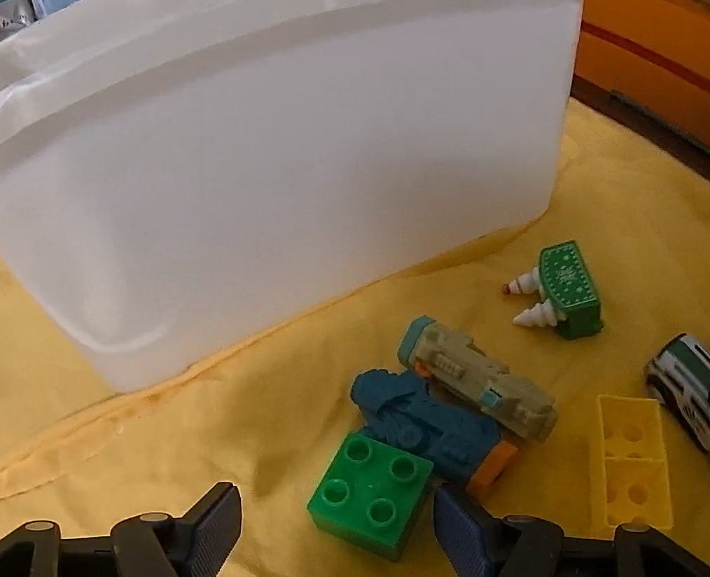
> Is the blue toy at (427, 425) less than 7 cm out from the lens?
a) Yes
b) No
b
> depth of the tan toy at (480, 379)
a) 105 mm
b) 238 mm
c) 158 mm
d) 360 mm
c
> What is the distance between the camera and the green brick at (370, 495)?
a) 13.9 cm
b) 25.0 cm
a
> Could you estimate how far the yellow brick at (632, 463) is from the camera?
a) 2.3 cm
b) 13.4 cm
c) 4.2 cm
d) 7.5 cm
b
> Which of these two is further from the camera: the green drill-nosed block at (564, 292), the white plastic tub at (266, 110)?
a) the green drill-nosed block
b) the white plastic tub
a
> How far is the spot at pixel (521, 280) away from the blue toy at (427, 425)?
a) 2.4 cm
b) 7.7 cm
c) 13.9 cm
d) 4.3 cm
b
